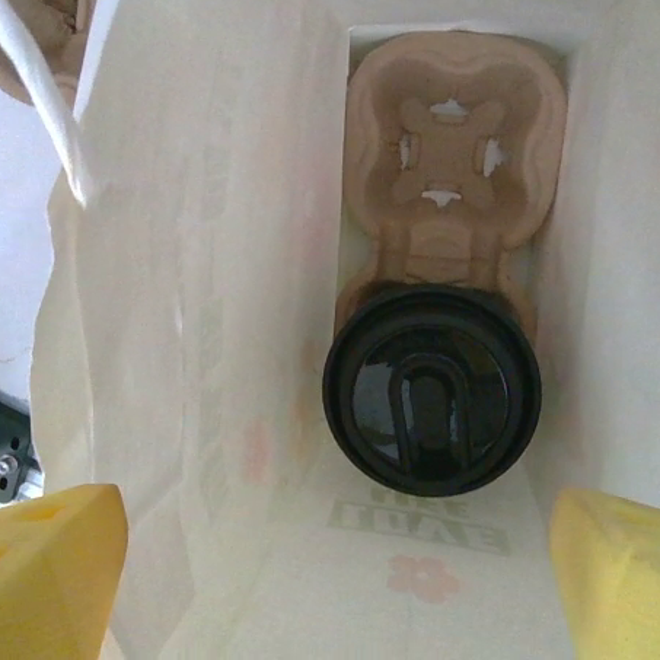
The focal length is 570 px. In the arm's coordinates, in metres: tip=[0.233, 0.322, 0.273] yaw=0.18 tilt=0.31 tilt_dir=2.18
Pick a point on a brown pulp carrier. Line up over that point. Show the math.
Brown pulp carrier: pixel (458, 165)
Going straight down, the gripper lands at: (382, 332)
Error right in the picture: about 0.034 m
Error up in the picture: about 0.071 m
Picture right, in the arm's axes = (cos(yaw), sin(yaw)) = (cos(0.18), sin(0.18)) = (0.984, 0.179)
Picture up, in the arm's axes = (-sin(yaw), cos(yaw)) = (-0.179, 0.984)
Move = error right * picture right + error up * picture up = 0.034 * (0.984, 0.179) + 0.071 * (-0.179, 0.984) = (0.021, 0.076) m
Goal = tip + move = (0.233, 0.322) + (0.021, 0.076) = (0.254, 0.398) m
Distance to move = sqrt(0.021^2 + 0.076^2) = 0.079 m
Lined up before the move (within 0.02 m)? 0.079 >= 0.02, so no
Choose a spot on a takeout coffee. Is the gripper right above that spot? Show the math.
Takeout coffee: pixel (434, 399)
Going straight down, the gripper lands at: (382, 332)
Error right in the picture: about 0.021 m
Error up in the picture: about -0.024 m
Picture right, in the arm's axes = (cos(yaw), sin(yaw)) = (cos(0.18), sin(0.18)) = (0.984, 0.179)
Picture up, in the arm's axes = (-sin(yaw), cos(yaw)) = (-0.179, 0.984)
Move = error right * picture right + error up * picture up = 0.021 * (0.984, 0.179) + (-0.024) * (-0.179, 0.984) = (0.025, -0.020) m
Goal = tip + move = (0.233, 0.322) + (0.025, -0.020) = (0.258, 0.302) m
Distance to move = sqrt(0.025^2 + (-0.020)^2) = 0.032 m
Lined up (within 0.02 m)? 0.032 >= 0.02, so no
